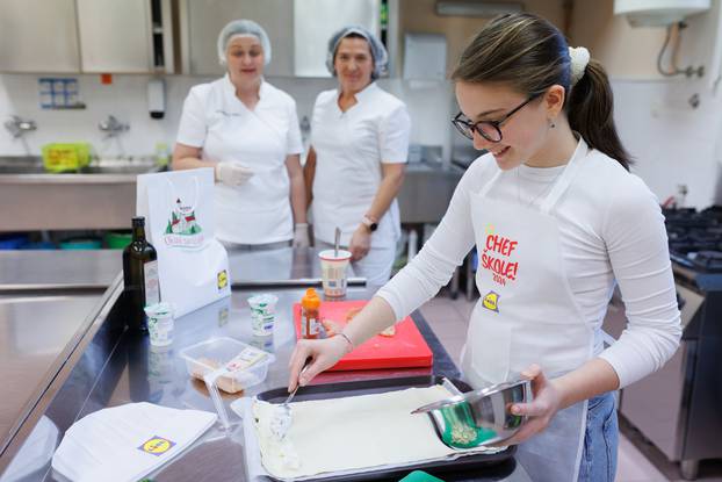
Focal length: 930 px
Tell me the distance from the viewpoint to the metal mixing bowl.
Approximately 133 centimeters.
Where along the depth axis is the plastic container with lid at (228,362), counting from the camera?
Roughly 169 centimeters from the viewpoint.
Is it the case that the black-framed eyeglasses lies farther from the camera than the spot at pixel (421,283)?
No
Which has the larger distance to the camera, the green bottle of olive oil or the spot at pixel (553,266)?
I'd go with the green bottle of olive oil.
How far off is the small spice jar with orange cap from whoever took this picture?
Approximately 178 centimeters.
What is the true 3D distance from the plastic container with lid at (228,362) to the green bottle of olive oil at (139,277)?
Estimated: 30 centimeters.
